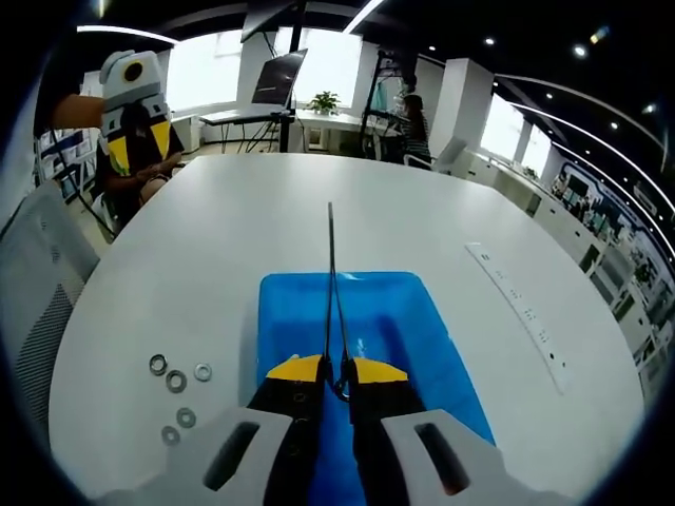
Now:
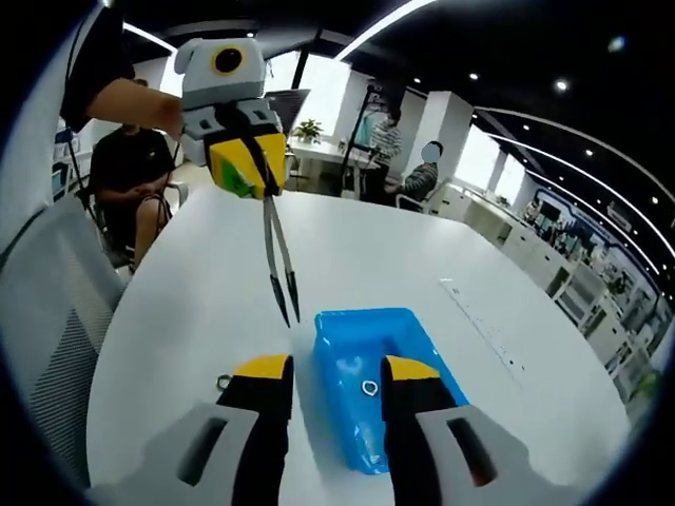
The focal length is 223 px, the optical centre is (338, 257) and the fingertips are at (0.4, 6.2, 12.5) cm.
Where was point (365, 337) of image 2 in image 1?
[360, 309]
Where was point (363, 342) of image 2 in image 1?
[357, 314]
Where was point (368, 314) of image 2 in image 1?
[364, 279]
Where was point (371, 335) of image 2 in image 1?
[366, 307]
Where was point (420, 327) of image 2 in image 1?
[428, 299]
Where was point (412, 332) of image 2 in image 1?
[418, 305]
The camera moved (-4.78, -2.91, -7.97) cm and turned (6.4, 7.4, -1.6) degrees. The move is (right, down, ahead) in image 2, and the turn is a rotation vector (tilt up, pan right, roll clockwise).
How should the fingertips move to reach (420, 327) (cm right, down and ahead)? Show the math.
Match in image 1: (428, 299)
Lens distortion: too large to triangulate
Depth by eye ≈ 23.9 cm
Right of the camera ≈ 9.5 cm
Down from the camera ≈ 8.1 cm
From the fingertips = (right, down, depth) − fingertips = (9.5, 8.1, 23.9) − (0.4, 6.2, 12.5) = (9.1, 1.9, 11.4) cm
Between the fingers? no
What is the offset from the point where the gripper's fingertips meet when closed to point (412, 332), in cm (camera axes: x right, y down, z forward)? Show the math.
Match in image 1: (418, 305)
Lens distortion: too large to triangulate
Depth by eye ≈ 24.7 cm
Right of the camera ≈ 8.9 cm
Down from the camera ≈ 9.0 cm
From the fingertips = (right, down, depth) − fingertips = (8.9, 9.0, 24.7) − (0.4, 6.2, 12.5) = (8.5, 2.8, 12.2) cm
Between the fingers? no
